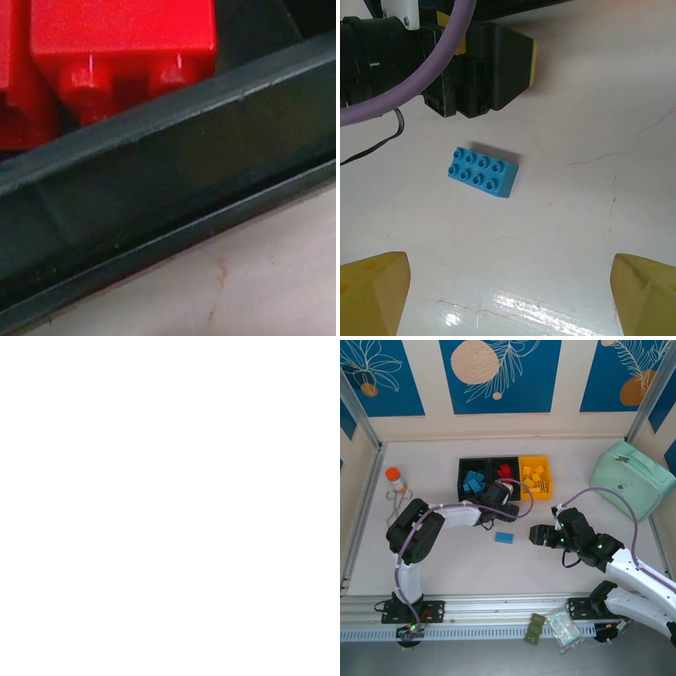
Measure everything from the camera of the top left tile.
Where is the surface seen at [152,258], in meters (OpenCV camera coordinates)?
(-0.002, 0.015, 0.081)

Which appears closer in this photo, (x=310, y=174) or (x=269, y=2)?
(x=310, y=174)

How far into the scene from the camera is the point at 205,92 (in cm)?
7.4

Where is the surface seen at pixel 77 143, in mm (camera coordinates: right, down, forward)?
(-13, -3, 74)

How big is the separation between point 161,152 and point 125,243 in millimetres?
16

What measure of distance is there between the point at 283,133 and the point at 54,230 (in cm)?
3.8

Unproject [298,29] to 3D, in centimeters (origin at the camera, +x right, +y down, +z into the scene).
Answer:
(3.3, -3.4, 12.3)

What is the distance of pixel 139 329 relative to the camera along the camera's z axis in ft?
0.355

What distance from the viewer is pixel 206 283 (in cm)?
11.0

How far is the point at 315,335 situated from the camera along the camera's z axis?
0.345 feet

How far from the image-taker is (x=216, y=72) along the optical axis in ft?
0.400

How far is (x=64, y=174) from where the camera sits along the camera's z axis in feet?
0.240

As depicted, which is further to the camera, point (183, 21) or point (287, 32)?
point (287, 32)

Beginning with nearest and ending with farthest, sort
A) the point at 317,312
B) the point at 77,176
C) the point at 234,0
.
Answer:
the point at 77,176 → the point at 317,312 → the point at 234,0

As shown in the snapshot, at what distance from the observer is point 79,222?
7.7cm

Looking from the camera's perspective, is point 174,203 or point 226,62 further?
point 226,62

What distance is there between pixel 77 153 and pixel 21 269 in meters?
0.020

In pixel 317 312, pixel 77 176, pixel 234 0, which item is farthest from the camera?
pixel 234 0

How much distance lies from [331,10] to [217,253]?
0.059 meters

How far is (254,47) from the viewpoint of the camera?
123 millimetres

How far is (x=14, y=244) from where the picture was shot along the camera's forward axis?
2.97 inches

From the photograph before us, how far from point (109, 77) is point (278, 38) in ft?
0.167

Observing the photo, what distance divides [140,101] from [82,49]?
17mm
